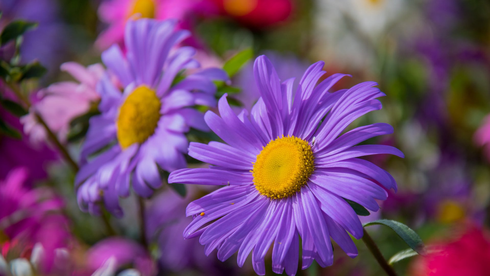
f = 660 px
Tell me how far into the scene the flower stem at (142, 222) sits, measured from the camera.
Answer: Depth: 0.267 meters.
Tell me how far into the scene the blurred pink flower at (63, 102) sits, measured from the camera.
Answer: Depth: 0.262 meters.
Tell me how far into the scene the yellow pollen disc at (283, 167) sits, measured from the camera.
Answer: Depth: 0.197 meters.
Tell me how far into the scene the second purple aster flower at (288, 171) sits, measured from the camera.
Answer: Depth: 0.197 meters.
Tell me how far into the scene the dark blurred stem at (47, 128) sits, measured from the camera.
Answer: Depth: 0.250 meters.
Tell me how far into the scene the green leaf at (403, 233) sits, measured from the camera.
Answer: Depth: 0.184 meters.
